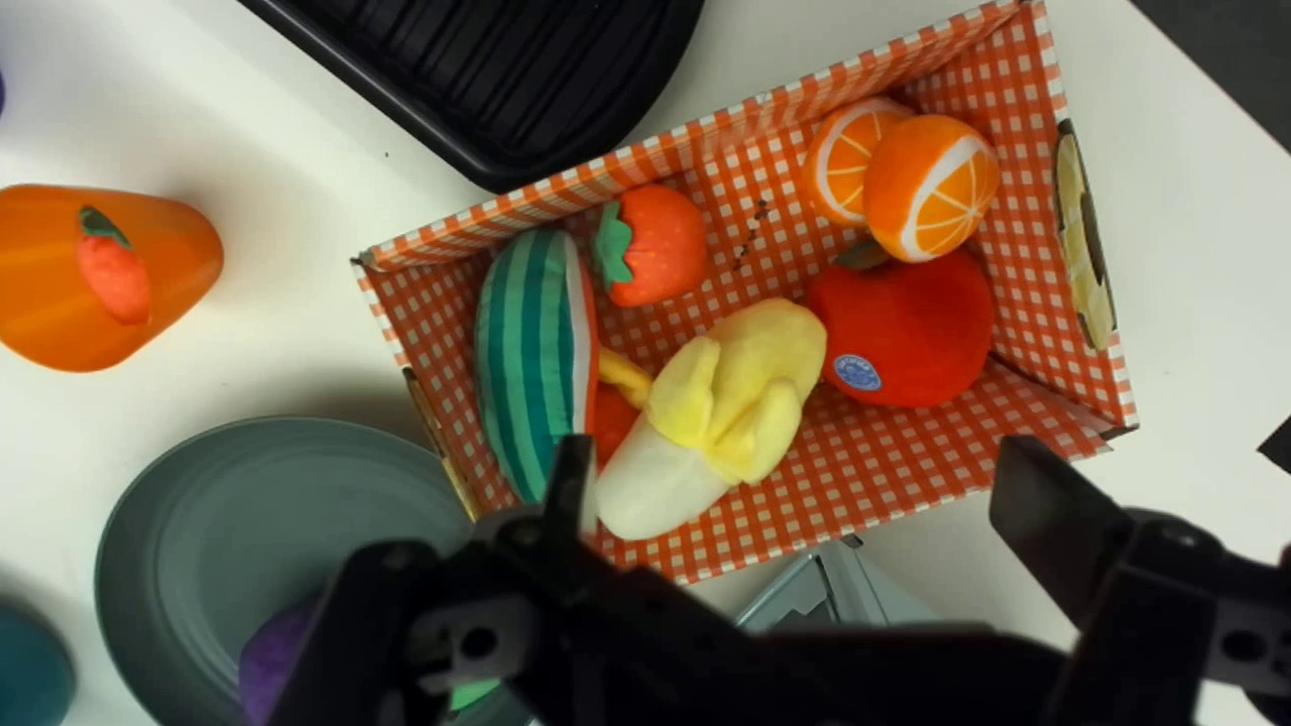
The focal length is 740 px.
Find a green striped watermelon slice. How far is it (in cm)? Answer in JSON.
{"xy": [531, 354], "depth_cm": 30.4}
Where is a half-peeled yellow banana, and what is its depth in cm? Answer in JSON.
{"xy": [763, 388], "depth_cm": 29.9}
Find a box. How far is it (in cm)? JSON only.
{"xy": [1020, 111], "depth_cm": 27.7}
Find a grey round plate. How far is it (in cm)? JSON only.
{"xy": [221, 504], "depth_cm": 41.8}
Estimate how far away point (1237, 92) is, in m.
0.351
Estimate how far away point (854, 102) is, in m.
0.319
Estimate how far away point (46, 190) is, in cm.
30.3
